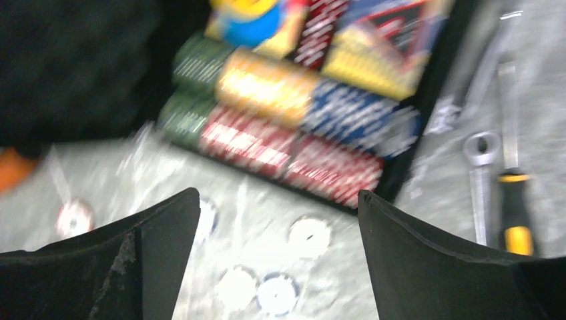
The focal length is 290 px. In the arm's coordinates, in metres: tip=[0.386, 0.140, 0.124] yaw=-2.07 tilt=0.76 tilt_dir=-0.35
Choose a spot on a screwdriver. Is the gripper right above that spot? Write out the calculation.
Screwdriver: pixel (517, 241)
Spot straight below the gripper: (294, 172)
Gap right in the picture: about 0.176 m
Gap up in the picture: about -0.057 m
Picture right, in the arm's axes = (cos(yaw), sin(yaw)) = (cos(-2.07), sin(-2.07)) = (-0.479, -0.878)
Picture up, in the arm's axes = (-sin(yaw), cos(yaw)) = (0.878, -0.479)
Move = gap right * picture right + gap up * picture up = 0.176 * (-0.479, -0.878) + (-0.057) * (0.878, -0.479) = (-0.134, -0.127) m
New position = tip + move = (0.386, 0.140) + (-0.134, -0.127) = (0.252, 0.013) m
Distance to move = sqrt((-0.134)^2 + (-0.127)^2) = 0.185 m
Lined up (within 0.02 m)? 0.185 >= 0.02, so no
